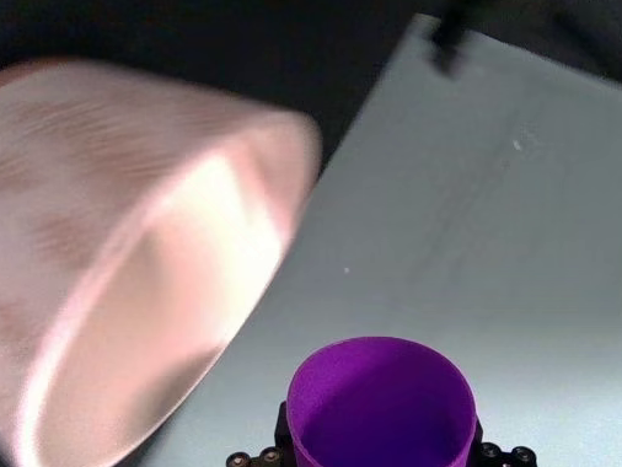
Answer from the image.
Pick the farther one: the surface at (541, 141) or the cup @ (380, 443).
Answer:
the surface at (541, 141)
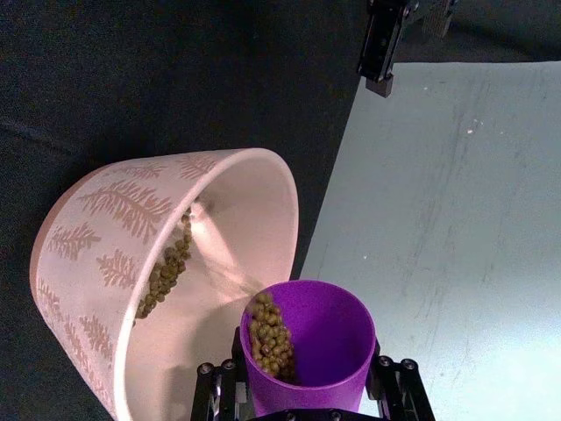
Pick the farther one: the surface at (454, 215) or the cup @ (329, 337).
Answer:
the surface at (454, 215)
